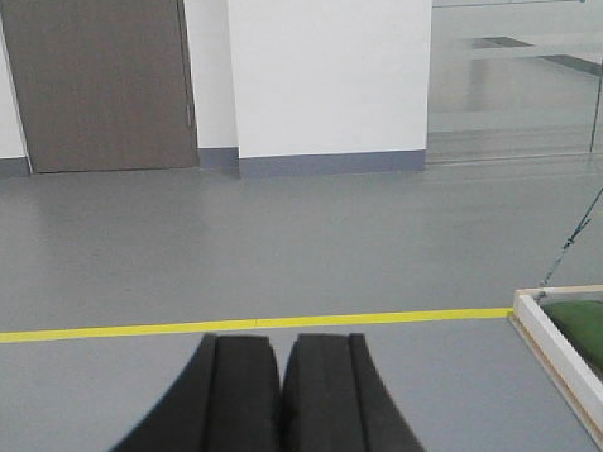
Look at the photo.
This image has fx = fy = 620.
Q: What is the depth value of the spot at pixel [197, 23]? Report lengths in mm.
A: 3117
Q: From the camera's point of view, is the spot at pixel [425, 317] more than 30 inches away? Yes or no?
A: Yes
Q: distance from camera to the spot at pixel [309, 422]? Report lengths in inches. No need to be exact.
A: 4
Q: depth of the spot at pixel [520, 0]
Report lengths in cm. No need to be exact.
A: 303
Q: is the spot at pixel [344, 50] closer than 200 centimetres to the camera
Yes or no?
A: No
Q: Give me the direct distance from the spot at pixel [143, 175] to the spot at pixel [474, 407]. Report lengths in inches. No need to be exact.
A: 90
